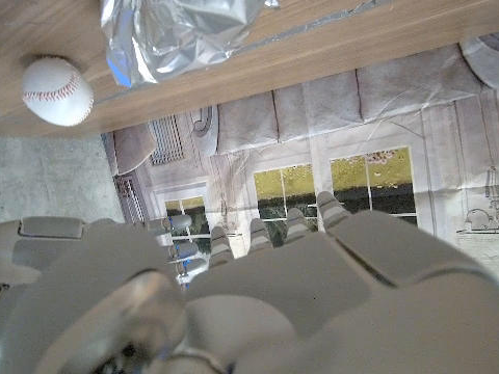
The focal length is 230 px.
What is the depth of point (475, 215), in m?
0.42
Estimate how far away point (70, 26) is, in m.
0.23
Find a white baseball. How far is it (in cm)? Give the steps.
Position in the image: (57, 90)
Endpoints: (34, 114), (78, 70)
Size in the image = sqrt((78 - 34)^2 + (114 - 70)^2) = 62 px
Physical size: about 7.0 cm
Distance from the camera = focal length * physical size / size in the image = 230 * 7.0 / 62 = 26.0 cm
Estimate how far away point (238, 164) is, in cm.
65.6
